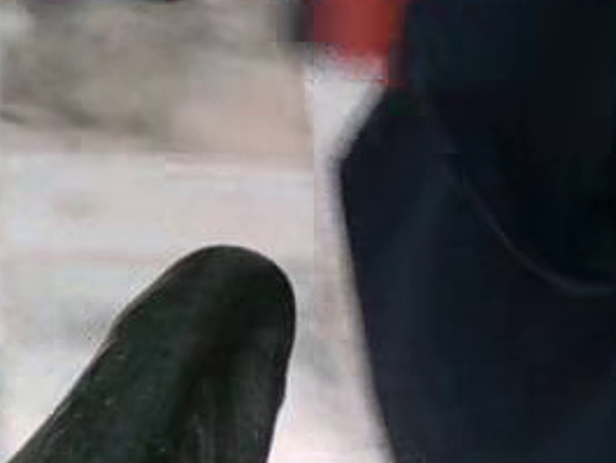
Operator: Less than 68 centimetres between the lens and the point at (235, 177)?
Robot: No.
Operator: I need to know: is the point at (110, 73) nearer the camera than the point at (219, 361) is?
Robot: No.
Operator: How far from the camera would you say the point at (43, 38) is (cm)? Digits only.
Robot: 101
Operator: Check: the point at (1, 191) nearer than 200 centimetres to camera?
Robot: Yes.
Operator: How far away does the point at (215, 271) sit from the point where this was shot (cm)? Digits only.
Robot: 9
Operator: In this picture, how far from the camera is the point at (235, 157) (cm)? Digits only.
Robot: 92
